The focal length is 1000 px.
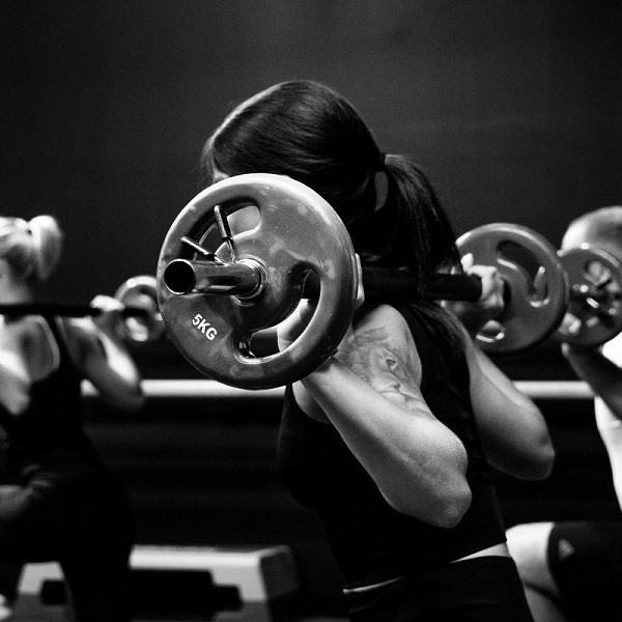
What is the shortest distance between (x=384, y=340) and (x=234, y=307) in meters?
0.23

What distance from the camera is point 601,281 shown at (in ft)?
8.35

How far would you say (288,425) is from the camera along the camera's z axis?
145cm

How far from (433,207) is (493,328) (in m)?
0.76

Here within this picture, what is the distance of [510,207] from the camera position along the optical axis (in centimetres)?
404

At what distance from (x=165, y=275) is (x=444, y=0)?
3.29 meters

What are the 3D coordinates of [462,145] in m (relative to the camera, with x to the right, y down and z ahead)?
(0.63, -0.69, 4.14)

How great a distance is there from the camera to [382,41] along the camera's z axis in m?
4.27

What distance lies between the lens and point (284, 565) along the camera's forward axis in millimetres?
4055

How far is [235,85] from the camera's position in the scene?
4.53 metres

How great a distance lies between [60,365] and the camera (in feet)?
10.0

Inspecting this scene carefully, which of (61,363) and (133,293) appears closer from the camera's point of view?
(61,363)

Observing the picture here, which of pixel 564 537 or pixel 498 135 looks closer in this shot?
pixel 564 537

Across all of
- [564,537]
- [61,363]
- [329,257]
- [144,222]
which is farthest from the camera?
[144,222]

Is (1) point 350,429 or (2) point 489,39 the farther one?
(2) point 489,39

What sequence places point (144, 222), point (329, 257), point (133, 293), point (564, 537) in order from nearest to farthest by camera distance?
point (329, 257), point (564, 537), point (133, 293), point (144, 222)

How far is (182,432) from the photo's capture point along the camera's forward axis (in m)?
4.54

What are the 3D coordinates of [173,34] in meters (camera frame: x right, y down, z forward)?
(-0.64, -1.28, 4.62)

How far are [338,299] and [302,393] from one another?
25cm

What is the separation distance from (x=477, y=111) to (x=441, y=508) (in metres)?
3.10

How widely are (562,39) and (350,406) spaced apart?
125 inches

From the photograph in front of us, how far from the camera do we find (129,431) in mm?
4648

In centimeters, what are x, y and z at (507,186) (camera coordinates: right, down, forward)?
(80, -51, 405)
